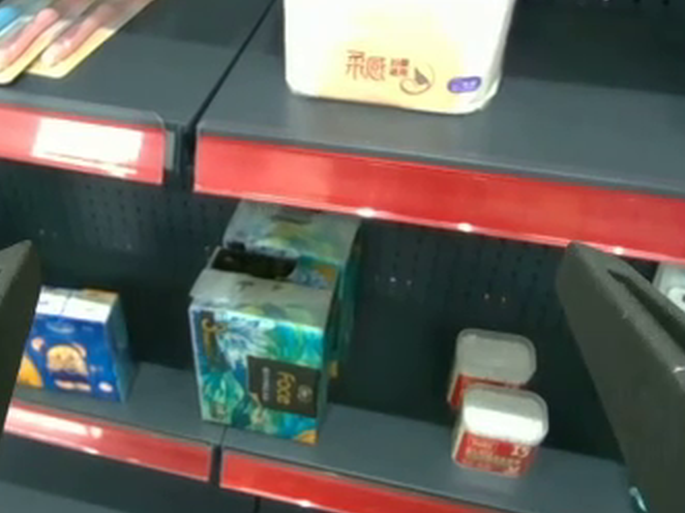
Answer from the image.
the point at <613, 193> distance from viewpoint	18.1 in.
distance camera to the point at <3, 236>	35.1 in.
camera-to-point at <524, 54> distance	23.6 in.
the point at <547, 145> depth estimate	19.3 in.
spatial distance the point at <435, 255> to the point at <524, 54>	11.0 in.
